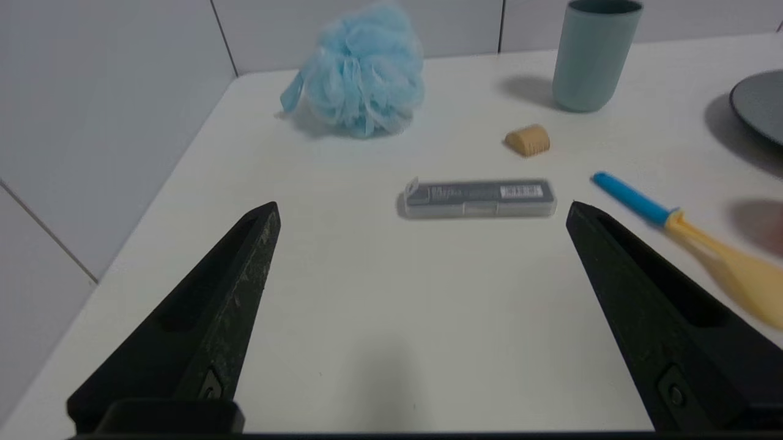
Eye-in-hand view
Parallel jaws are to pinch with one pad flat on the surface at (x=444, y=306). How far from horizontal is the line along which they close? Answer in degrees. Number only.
90
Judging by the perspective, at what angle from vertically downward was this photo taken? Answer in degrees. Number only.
46
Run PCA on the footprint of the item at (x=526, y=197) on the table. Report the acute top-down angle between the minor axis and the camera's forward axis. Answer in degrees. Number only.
3
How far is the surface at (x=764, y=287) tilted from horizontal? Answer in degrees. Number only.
9
